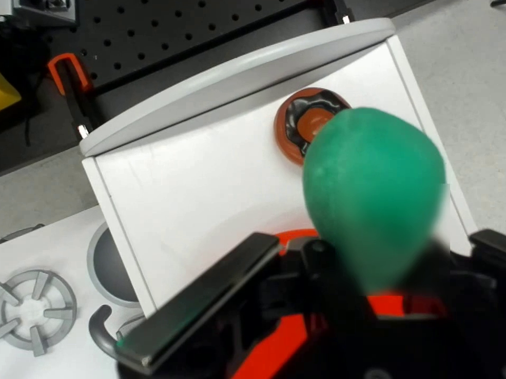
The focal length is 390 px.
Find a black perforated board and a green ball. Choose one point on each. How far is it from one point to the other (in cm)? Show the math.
Black perforated board: pixel (133, 36), depth ≈ 38.7 cm
Green ball: pixel (375, 180), depth ≈ 12.1 cm
Gap across the image ≈ 23.5 cm
Depth gap = 38.7 − 12.1 = 26.6 cm
Straight-line distance = √(gap across the image² + depth gap²) = √(23.5² + 26.6²) = 35.5 cm
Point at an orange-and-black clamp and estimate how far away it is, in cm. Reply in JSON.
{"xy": [73, 82], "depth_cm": 36.8}
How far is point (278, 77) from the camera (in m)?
0.284
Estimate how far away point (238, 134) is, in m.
0.294
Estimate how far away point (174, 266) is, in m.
0.289
